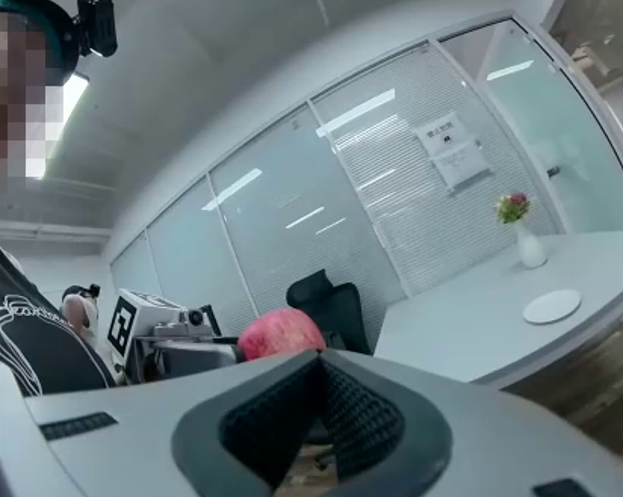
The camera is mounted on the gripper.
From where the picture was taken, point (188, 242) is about 2110 millimetres away.
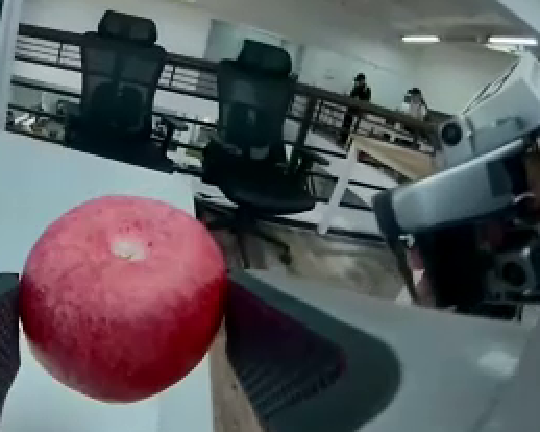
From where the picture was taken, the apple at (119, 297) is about 78 millimetres away.
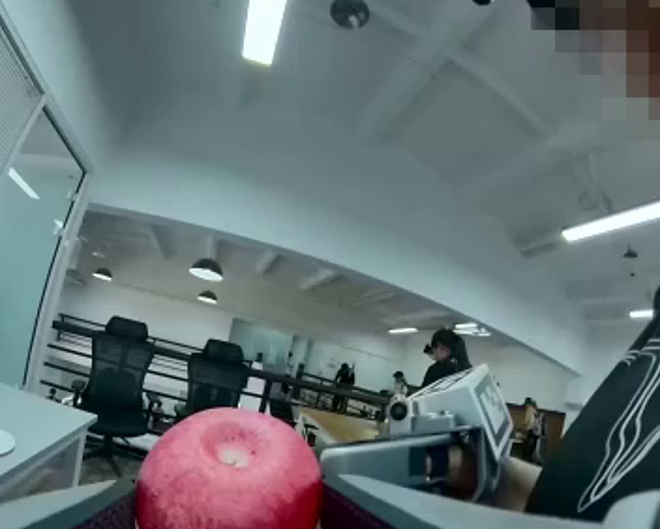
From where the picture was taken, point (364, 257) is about 3151 millimetres away.
